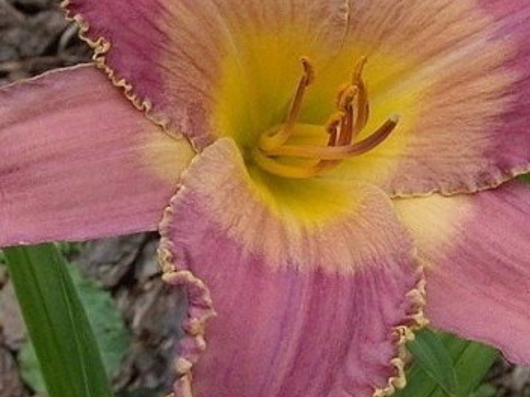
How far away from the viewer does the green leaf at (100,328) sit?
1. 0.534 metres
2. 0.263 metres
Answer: 1
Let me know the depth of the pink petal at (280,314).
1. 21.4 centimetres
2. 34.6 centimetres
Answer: 2
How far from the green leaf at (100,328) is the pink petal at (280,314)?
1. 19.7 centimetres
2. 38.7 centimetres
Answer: 1
